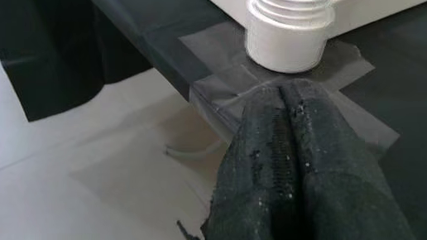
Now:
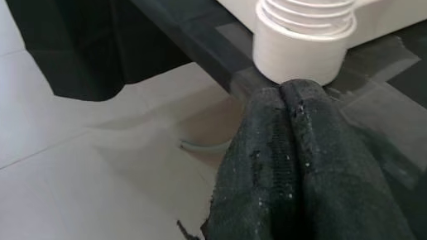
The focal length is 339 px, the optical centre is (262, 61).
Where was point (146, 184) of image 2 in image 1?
[130, 189]
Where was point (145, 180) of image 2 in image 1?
[129, 185]
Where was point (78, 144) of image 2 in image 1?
[62, 151]
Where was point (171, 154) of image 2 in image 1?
[156, 159]
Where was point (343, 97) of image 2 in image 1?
hidden
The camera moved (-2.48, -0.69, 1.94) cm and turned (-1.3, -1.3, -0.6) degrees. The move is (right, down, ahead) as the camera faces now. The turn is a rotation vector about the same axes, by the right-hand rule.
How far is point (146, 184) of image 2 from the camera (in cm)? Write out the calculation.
Match in image 1: (130, 189)
Lens distortion: small
Corrected for the turn = (130, 189) rotated by (1.3, 1.3, 0.6) degrees = (139, 178)
Shift in x = 139 - 146 = -7 px, too small to triangulate
Depth ≈ 86.2 cm
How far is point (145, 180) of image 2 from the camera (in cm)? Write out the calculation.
Match in image 1: (129, 185)
Lens distortion: small
Corrected for the turn = (129, 185) rotated by (1.3, 1.3, 0.6) degrees = (138, 174)
Shift in x = 138 - 145 = -7 px, too small to triangulate
Depth ≈ 87.0 cm
